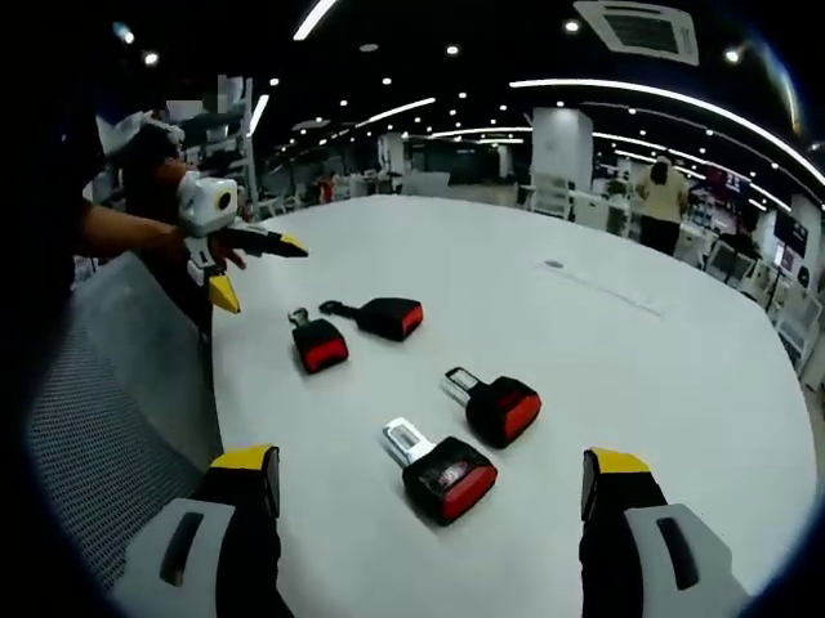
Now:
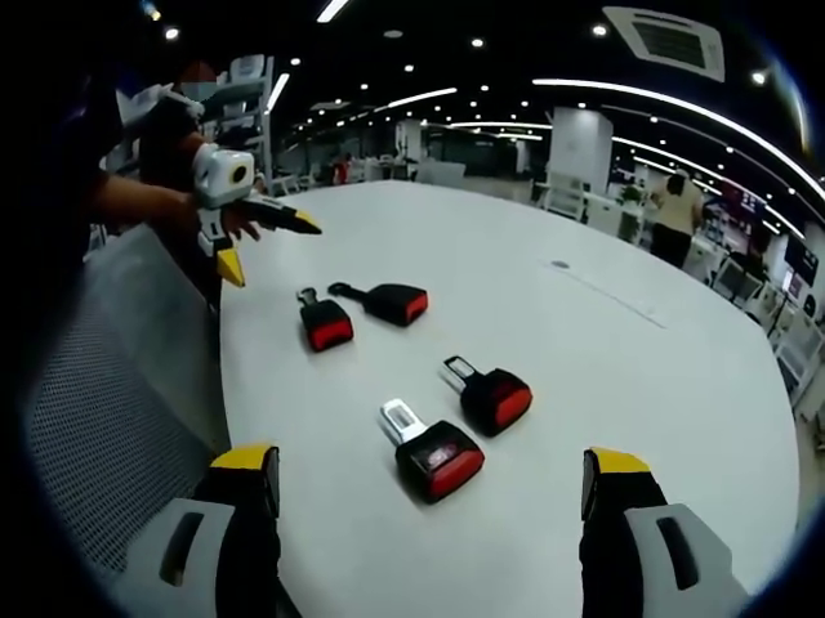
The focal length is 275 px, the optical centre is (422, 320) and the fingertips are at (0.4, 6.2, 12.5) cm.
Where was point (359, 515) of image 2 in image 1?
[369, 541]
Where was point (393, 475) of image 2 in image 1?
[402, 498]
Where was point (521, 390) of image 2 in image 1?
[529, 397]
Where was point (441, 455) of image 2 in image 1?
[452, 475]
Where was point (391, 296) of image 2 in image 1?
[384, 310]
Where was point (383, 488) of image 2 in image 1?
[392, 512]
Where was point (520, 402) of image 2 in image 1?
[528, 410]
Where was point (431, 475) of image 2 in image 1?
[442, 496]
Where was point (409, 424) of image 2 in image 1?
[414, 443]
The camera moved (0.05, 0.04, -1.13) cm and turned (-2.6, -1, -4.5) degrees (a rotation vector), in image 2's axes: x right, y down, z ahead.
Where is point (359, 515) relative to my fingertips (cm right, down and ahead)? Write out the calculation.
In image 1: (369, 541)
Lens distortion: too large to triangulate
Estimated depth: about 15.2 cm
Right of the camera: about -4.4 cm
Down from the camera: about 13.6 cm
From the fingertips = (right, down, depth) - fingertips = (-4.4, 13.6, 15.2) - (0.4, 6.2, 12.5) = (-4.8, 7.4, 2.7) cm
If I closed now, would that point be between the fingertips? no
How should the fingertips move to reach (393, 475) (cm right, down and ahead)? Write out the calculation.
In image 1: (402, 498)
Lens distortion: too large to triangulate
Estimated depth: about 18.1 cm
Right of the camera: about -2.1 cm
Down from the camera: about 11.6 cm
From the fingertips = (right, down, depth) - fingertips = (-2.1, 11.6, 18.1) - (0.4, 6.2, 12.5) = (-2.5, 5.4, 5.6) cm
If I closed now, would that point be between the fingertips? no
